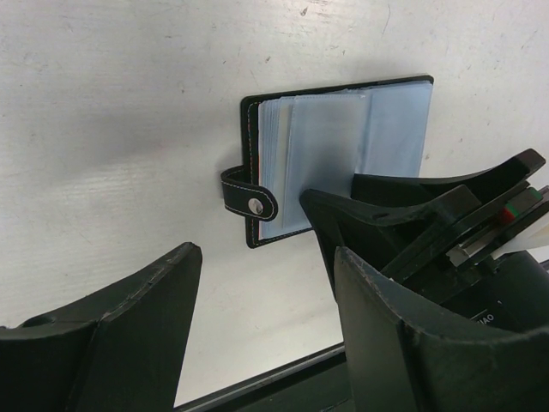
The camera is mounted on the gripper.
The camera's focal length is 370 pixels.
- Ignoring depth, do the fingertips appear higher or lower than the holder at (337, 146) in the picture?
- In the picture, the fingertips appear lower than the holder at (337, 146).
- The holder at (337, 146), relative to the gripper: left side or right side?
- Right.
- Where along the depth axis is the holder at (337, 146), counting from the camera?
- It's 25.1 cm away.
